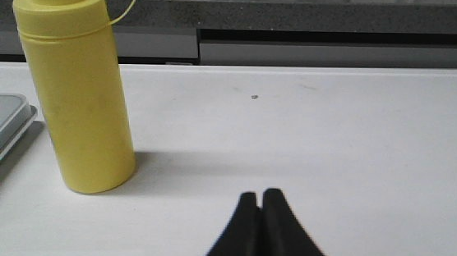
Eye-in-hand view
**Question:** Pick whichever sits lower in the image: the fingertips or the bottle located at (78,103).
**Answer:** In the image, the fingertips appear lower than the bottle located at (78,103).

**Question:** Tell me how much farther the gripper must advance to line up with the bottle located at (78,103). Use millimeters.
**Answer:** Something like 185 mm.

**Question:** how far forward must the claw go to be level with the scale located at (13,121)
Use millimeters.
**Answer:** Close to 259 mm.

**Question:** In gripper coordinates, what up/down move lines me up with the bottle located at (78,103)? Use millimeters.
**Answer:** It's 30 mm down.

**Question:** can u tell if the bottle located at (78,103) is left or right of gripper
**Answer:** Hmm, left.

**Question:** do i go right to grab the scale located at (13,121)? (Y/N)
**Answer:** N.

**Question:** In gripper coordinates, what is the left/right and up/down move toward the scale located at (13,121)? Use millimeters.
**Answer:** It's 239 mm left and 74 mm down.

